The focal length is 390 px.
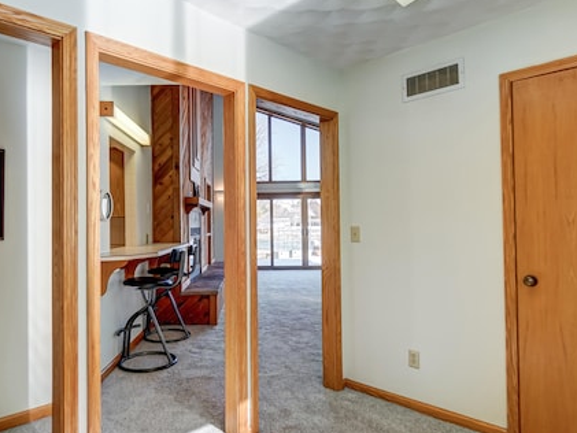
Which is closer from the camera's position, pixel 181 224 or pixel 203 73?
pixel 203 73

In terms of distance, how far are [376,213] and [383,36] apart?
1187 mm

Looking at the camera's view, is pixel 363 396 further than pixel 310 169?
No

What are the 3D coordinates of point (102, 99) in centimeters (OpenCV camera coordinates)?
(-163, -102, 325)

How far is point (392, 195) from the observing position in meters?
2.83

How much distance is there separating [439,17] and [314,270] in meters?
9.07

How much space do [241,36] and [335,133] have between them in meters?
1.03

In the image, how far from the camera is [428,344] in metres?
2.65

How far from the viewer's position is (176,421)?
94.4 inches

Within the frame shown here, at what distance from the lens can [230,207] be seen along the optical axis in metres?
2.29

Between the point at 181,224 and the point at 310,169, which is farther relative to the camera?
the point at 310,169

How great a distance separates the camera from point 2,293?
2269 mm

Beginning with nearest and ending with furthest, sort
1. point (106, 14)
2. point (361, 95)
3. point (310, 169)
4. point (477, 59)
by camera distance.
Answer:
point (106, 14) < point (477, 59) < point (361, 95) < point (310, 169)

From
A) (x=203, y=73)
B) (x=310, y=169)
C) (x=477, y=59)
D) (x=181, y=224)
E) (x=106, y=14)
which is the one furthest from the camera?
(x=310, y=169)

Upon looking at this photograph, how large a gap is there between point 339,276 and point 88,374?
1864 mm

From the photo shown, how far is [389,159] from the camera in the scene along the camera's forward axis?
284 cm

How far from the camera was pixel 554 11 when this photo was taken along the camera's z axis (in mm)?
2203

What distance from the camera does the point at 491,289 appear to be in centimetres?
240

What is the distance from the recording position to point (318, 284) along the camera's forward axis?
27.7 feet

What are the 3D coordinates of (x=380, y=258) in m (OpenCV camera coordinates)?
(0.66, 0.31, 2.89)

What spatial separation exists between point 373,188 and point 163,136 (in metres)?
3.10

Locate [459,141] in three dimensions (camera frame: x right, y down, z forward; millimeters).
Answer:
(1053, -464, 2514)

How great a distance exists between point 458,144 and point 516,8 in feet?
2.53
